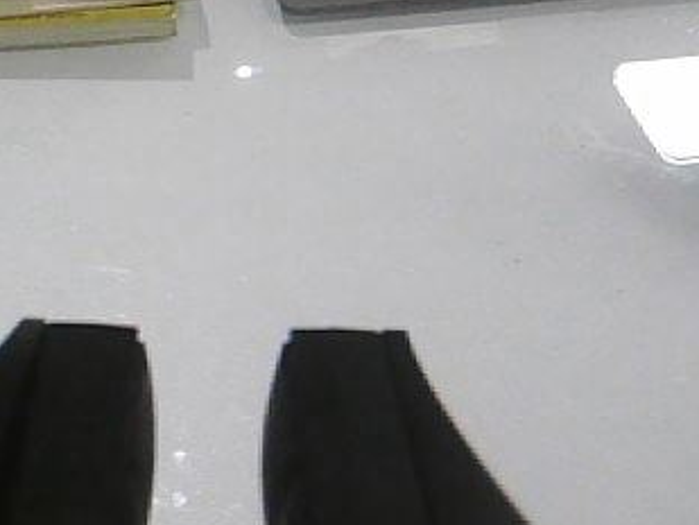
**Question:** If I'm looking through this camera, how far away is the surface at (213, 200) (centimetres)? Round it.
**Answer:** 52cm

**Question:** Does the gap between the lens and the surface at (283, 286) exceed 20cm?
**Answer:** yes

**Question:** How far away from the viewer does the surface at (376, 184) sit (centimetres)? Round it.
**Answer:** 54cm

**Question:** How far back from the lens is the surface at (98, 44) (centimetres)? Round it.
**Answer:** 60cm

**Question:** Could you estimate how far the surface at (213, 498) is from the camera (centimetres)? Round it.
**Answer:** 41cm

